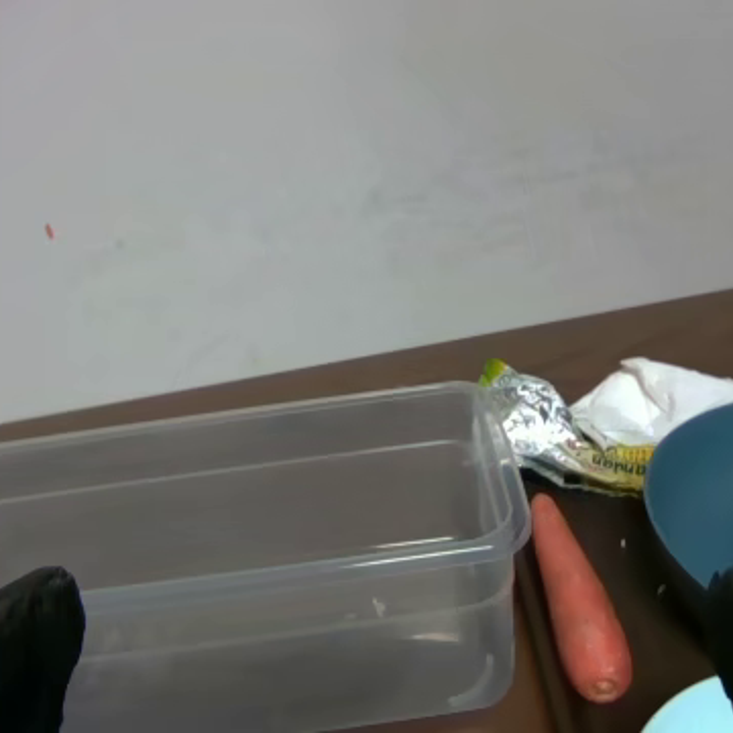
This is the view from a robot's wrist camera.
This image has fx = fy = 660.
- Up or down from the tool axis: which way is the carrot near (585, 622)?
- In the end effector's frame, the vertical direction toward the carrot near (585, 622) is down.
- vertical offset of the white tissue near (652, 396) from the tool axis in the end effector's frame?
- It's 13.6 cm down.
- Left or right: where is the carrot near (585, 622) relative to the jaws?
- Right, that's it.
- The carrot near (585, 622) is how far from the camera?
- Its depth is about 28.1 cm.
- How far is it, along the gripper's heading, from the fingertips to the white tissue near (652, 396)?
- 31.2 cm along the approach axis.
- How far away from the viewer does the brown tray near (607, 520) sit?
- Around 37.3 cm.
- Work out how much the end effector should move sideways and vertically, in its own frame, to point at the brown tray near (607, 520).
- It's 11.9 cm right and 17.0 cm down in the gripper's frame.
